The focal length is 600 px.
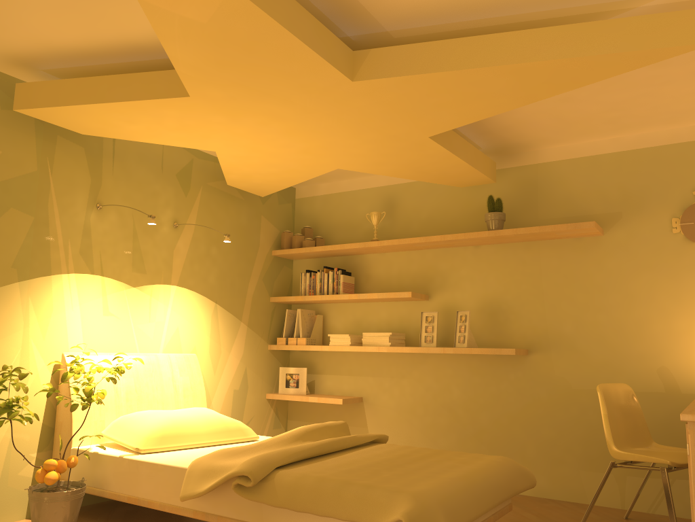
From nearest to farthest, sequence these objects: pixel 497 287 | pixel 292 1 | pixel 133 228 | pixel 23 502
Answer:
pixel 292 1 → pixel 23 502 → pixel 133 228 → pixel 497 287

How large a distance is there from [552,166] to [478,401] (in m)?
1.75

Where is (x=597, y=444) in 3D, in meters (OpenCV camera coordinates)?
(1.61, 1.18, 3.87)

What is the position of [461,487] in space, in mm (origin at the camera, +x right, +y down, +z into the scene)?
(459, 908, 2414)

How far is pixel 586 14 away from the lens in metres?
2.62

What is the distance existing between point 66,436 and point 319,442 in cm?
147

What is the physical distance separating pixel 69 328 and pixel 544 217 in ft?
10.5

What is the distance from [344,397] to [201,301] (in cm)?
136

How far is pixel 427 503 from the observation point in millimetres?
2146

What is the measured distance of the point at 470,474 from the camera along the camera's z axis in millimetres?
2588

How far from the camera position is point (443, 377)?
4494 mm

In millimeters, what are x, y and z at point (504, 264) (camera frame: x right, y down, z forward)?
(1139, 27, 4362)

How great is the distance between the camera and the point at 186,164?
439cm

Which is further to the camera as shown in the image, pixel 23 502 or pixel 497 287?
pixel 497 287

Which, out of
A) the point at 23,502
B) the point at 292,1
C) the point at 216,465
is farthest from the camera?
the point at 23,502

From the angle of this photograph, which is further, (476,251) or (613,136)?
(476,251)

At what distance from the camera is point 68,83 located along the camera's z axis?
313 cm

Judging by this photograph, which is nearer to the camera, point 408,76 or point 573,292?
point 408,76

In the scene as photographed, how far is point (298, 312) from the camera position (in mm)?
4966

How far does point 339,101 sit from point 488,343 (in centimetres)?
221

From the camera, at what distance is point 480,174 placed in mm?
4128

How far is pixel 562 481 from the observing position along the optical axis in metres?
3.95

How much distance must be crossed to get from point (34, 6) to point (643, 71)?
2.95 metres
